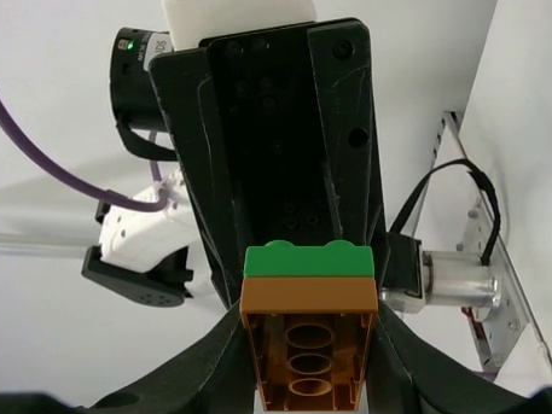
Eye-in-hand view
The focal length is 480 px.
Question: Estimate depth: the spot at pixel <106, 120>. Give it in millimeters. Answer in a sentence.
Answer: Relative to the camera, the spot at pixel <106, 120> sits at a depth of 834 mm.

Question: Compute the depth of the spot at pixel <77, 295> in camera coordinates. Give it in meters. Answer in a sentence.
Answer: The spot at pixel <77, 295> has a depth from the camera of 1.102 m.

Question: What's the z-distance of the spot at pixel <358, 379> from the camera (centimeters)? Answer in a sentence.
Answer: The z-distance from the camera to the spot at pixel <358, 379> is 12.3 cm.

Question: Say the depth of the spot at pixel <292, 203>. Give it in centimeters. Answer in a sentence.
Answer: The camera sees the spot at pixel <292, 203> at a depth of 21.5 cm.

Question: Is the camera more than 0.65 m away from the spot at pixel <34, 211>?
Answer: Yes.

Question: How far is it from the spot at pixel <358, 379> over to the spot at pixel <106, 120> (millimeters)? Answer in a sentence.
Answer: The spot at pixel <358, 379> and the spot at pixel <106, 120> sit about 796 mm from each other.

